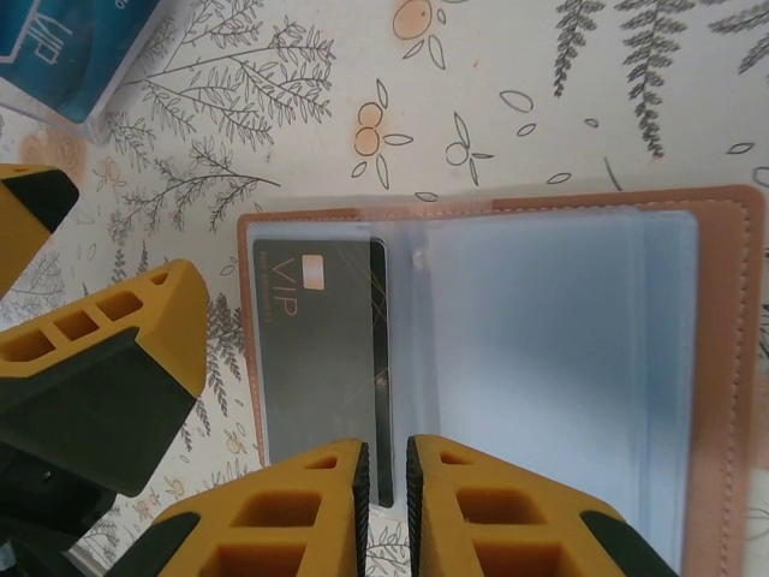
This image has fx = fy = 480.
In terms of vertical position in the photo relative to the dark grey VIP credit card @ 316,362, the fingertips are further down.
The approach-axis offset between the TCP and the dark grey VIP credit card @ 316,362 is 6.2 cm.
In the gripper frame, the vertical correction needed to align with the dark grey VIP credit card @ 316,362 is 2.1 cm down.
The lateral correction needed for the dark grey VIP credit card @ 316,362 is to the left.
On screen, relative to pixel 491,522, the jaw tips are higher.
